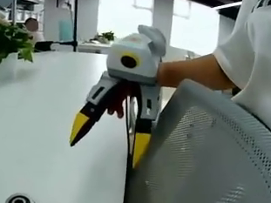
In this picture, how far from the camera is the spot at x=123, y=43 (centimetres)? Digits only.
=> 25
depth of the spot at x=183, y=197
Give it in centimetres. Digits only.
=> 19
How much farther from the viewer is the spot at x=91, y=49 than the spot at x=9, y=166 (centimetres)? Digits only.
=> 320
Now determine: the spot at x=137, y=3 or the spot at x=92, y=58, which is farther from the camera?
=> spot at x=137, y=3
